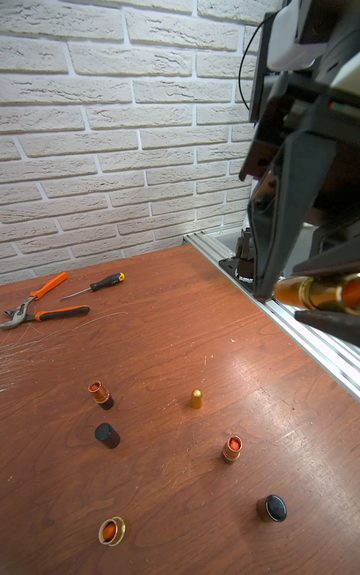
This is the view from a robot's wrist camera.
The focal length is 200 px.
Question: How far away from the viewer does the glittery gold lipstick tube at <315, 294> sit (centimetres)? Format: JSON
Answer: {"answer_cm": 7.7}

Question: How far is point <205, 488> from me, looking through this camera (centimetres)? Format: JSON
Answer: {"answer_cm": 25.5}

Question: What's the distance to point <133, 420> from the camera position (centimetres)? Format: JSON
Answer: {"answer_cm": 31.3}

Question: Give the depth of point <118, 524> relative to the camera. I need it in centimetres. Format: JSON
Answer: {"answer_cm": 20.2}

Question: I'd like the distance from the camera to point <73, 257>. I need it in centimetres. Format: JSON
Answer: {"answer_cm": 65.6}

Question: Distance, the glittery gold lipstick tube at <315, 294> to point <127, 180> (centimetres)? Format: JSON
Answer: {"answer_cm": 63.4}

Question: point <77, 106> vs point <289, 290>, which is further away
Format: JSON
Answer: {"answer": "point <77, 106>"}

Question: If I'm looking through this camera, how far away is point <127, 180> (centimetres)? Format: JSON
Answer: {"answer_cm": 58.3}

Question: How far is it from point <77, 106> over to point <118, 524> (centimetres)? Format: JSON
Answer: {"answer_cm": 71.9}

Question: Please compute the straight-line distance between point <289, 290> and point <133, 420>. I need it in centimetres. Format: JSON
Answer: {"answer_cm": 32.3}

